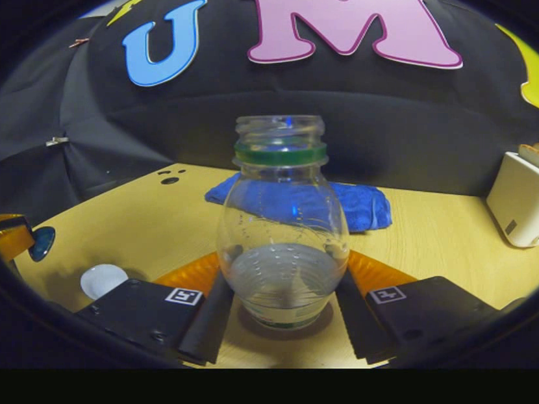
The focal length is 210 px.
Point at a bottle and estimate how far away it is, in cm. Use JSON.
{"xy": [283, 227], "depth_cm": 8.5}
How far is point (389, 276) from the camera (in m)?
0.093
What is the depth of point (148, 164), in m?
0.655
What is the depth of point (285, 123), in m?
0.079
